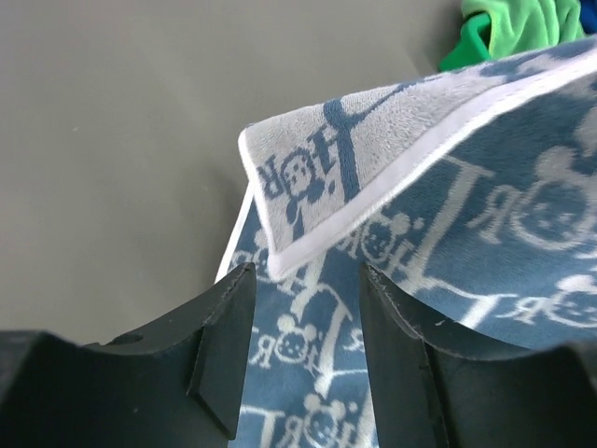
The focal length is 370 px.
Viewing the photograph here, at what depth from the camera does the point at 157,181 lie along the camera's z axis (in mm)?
271

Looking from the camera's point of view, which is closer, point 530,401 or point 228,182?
point 530,401

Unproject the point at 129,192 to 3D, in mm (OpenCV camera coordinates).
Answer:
(-126, -23, 261)

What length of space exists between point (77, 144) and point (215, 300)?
0.710ft

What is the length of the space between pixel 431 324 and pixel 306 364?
8.51 inches

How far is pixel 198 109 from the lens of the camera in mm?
294

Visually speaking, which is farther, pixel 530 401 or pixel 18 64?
pixel 18 64

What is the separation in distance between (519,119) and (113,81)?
0.272 meters

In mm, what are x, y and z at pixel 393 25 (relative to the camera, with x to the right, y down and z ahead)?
(101, -223, 405)

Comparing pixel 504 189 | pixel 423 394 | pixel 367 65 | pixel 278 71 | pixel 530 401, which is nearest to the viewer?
pixel 530 401

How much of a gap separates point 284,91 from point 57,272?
0.756 ft

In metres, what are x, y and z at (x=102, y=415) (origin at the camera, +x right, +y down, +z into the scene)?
(-0.026, 0.025, 0.047)

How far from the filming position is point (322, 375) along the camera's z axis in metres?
0.279

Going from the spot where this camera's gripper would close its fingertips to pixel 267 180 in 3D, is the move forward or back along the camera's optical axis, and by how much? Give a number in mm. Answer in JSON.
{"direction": "forward", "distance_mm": 38}

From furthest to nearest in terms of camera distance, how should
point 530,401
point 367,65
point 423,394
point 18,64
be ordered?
point 367,65, point 18,64, point 423,394, point 530,401

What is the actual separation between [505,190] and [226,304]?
119 mm

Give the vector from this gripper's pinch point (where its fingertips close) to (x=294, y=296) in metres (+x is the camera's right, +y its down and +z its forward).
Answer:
(-0.008, 0.035, 0.125)

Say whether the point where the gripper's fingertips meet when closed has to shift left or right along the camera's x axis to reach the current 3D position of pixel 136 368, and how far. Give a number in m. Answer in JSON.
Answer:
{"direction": "left", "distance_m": 0.024}

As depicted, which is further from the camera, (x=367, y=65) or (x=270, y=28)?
(x=367, y=65)

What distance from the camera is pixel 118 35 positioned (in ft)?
0.919

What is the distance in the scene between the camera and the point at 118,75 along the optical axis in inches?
10.80

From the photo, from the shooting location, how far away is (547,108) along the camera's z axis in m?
0.127

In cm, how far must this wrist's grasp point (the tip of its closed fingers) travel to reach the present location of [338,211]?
2.8

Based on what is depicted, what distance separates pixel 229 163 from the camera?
0.296m

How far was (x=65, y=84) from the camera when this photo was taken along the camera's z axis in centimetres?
25.9

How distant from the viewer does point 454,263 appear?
17.0 cm

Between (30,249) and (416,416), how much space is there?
25.5 centimetres
